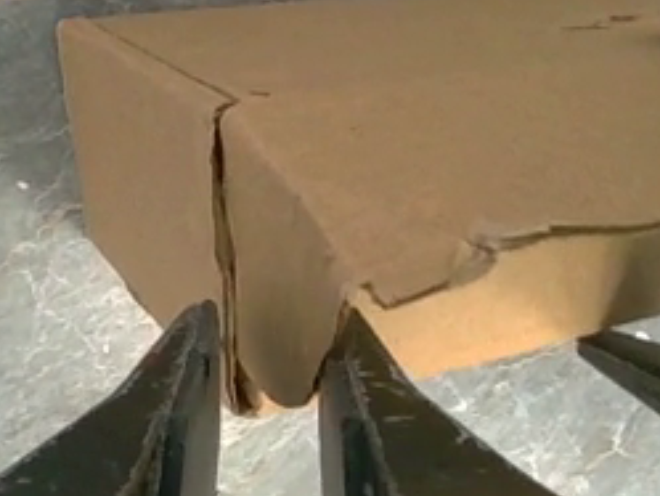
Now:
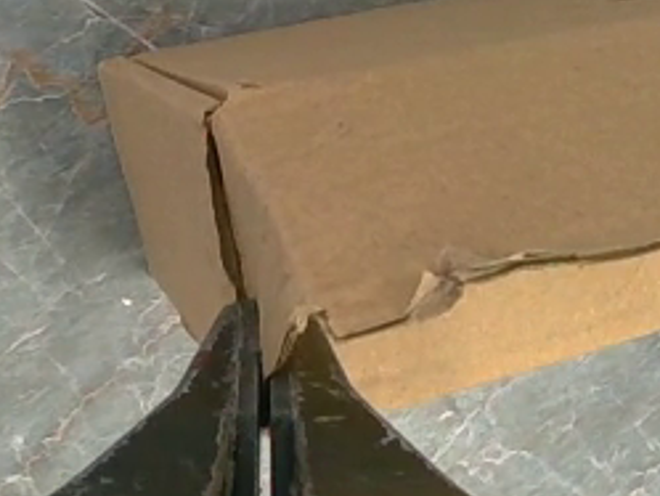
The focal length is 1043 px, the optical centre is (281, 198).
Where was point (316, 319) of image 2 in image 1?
moved
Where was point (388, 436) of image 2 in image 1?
on the gripper
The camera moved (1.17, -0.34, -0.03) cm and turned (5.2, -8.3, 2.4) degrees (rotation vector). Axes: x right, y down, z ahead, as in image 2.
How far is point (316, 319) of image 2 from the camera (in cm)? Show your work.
Same point in image 1: it moved, so can't triangulate
Estimated depth ~ 12.6 cm
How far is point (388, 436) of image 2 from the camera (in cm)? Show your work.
Same point in image 1: it moves with the camera, so can't triangulate
Estimated depth ~ 9.6 cm
